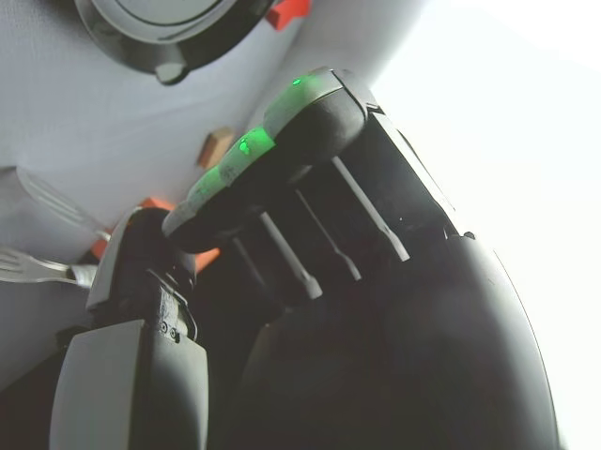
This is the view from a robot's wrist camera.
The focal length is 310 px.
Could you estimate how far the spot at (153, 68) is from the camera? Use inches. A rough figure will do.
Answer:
8 in
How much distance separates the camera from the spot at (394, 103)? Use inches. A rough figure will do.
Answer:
14 in
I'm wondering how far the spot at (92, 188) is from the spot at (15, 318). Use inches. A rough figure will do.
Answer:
9 in
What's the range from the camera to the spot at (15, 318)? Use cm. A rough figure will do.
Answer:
37 cm
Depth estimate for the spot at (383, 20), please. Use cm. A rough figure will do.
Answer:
31 cm
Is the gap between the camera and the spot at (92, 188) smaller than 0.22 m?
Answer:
nope
